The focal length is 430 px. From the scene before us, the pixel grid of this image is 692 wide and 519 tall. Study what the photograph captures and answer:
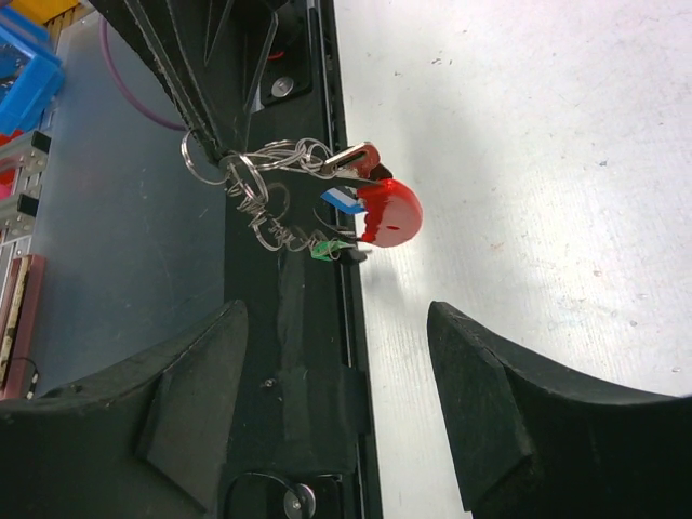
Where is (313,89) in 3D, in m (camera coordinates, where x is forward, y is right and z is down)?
(0.505, -0.036, -0.201)

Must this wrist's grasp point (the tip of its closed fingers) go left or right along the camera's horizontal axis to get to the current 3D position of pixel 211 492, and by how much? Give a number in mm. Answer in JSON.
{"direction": "left", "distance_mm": 32}

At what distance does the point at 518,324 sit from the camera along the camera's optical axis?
337mm

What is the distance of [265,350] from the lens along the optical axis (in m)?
0.423

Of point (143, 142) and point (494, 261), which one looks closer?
point (494, 261)

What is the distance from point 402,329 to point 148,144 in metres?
0.461

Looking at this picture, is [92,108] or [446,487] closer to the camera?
[446,487]

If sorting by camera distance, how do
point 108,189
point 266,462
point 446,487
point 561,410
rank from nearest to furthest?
point 561,410 → point 446,487 → point 266,462 → point 108,189

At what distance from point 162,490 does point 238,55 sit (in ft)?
0.562

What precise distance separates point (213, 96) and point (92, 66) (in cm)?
75.0

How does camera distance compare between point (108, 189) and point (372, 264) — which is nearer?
point (372, 264)

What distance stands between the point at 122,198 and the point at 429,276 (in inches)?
17.70

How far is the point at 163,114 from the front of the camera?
2.008ft

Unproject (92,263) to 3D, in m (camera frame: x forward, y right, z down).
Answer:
(0.574, -0.341, 0.007)

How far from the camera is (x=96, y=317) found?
53.8cm

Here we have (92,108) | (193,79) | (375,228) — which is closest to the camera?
(193,79)

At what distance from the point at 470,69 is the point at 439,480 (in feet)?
1.244

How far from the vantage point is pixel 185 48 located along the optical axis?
15.7 centimetres

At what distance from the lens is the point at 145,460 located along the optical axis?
0.074 m

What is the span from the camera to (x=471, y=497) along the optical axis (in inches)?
4.05

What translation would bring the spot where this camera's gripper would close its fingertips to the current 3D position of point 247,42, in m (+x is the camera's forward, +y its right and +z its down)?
(0.044, -0.041, -0.117)

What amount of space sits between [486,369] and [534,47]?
1.367 ft

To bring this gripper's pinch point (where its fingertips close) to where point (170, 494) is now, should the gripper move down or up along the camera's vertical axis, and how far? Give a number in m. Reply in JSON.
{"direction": "down", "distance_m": 0.029}

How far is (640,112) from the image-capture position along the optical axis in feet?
1.140

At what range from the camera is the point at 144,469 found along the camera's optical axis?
7.3 centimetres

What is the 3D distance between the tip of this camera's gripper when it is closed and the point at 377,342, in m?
0.239

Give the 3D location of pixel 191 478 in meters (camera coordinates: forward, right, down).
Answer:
(0.097, -0.035, 0.051)
